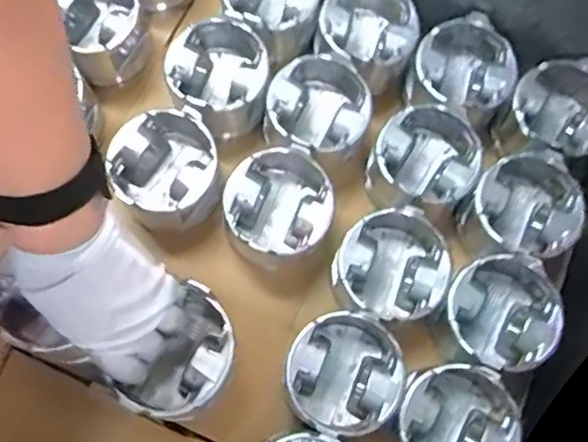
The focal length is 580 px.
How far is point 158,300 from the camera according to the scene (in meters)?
0.418

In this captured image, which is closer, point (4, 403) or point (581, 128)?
point (4, 403)

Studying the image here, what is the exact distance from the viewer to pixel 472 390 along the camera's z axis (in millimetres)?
539

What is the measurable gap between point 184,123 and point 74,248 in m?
0.218

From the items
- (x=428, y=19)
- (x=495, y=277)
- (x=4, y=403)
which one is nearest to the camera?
(x=4, y=403)

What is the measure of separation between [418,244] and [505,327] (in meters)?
0.110

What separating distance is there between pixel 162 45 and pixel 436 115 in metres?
0.319

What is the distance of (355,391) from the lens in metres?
0.526

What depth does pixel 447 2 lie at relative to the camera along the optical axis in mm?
602

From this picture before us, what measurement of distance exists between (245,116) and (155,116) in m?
0.094

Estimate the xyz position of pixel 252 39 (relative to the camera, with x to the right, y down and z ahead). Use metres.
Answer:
(-0.042, -0.181, 0.582)

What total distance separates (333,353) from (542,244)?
0.223m

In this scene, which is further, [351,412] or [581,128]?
[581,128]

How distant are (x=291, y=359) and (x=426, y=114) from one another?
0.926ft

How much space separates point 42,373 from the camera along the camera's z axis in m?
0.539

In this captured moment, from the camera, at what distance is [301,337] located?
1.641 ft

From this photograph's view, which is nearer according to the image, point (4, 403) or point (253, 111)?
point (4, 403)

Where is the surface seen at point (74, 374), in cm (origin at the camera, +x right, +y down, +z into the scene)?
(-20.7, 14.4, 55.0)

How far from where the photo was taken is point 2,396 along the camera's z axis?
1.678 ft

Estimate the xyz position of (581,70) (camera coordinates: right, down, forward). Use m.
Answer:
(0.291, -0.152, 0.596)

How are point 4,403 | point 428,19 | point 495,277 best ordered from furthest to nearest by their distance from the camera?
point 428,19, point 495,277, point 4,403

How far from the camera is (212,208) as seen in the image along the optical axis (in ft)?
1.947

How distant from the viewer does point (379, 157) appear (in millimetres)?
549
